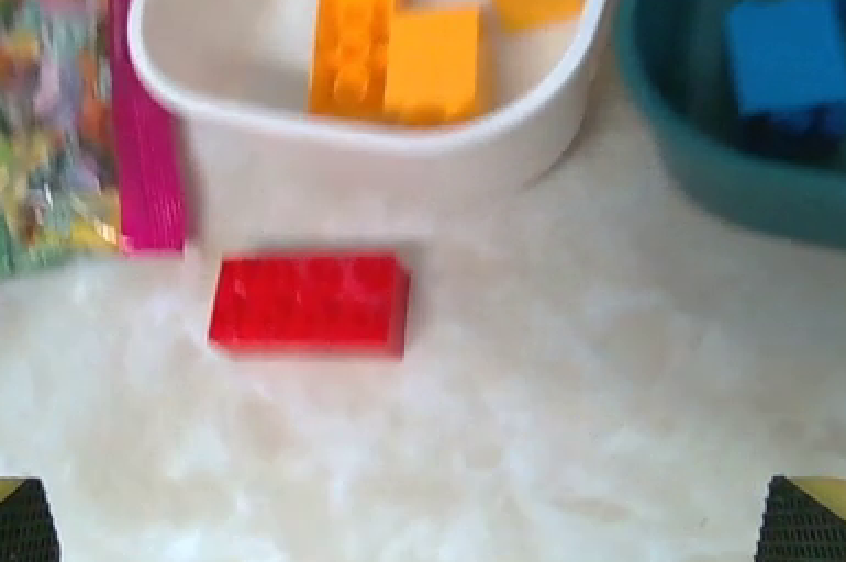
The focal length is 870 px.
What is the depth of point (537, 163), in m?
0.285
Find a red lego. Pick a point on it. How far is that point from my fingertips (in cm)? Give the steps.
Where the fingertips would meet: pixel (410, 522), depth ≈ 9.3 cm
Red lego: pixel (295, 301), depth ≈ 28.7 cm
Forward = object depth − fingertip depth = 28.7 − 9.3 = 19.4 cm
Right of the fingertips ≈ -3.7 cm
Down from the fingertips ≈ 0.0 cm
Straight-line distance = √(forward² + right² + down²) = √(19.4² + (-3.7)² + 0.0²) = 19.7 cm
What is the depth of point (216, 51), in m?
0.338
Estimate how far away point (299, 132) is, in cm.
26.0
